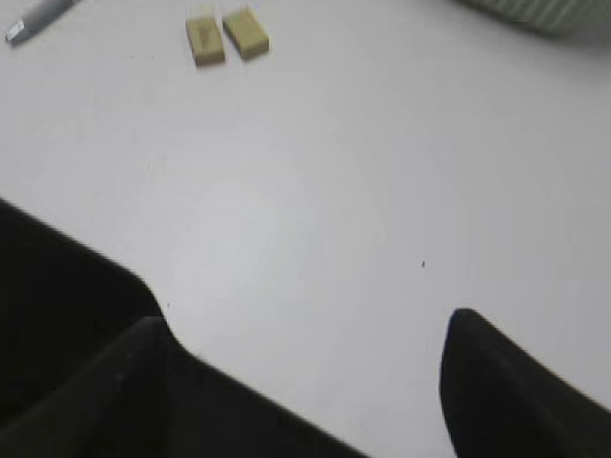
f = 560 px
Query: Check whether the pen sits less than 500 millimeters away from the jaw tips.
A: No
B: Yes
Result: B
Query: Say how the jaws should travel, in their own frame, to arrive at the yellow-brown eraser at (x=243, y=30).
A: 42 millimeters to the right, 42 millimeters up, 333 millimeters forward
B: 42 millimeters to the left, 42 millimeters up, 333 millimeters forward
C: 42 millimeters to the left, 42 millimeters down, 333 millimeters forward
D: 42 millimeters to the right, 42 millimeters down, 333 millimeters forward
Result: B
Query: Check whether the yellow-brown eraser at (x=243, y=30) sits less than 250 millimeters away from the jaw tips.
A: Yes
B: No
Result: B
